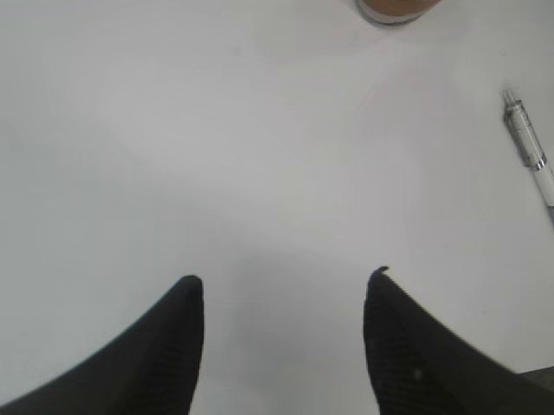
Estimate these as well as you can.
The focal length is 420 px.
Pointing the fingers straight at the pen calls for a shift of 17.1 cm to the right and 1.2 cm up.
The pen has a depth from the camera of 31.4 cm.
